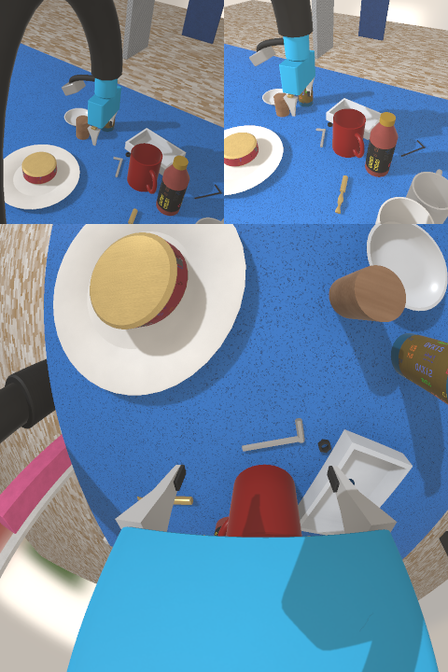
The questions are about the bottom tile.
[request] For this image, determine the depth of the can at <137, 281>. (in centimeters)
[reply] 13.3 cm
[request] The plate at <163, 340>: more than 39 cm from the lens or not? Write 1 for yes and 0 for no.
[reply] 0
[request] How far does the hex key at <280, 441> lie from the point of view of this shot? (in centimeters)
[reply] 22.8 cm
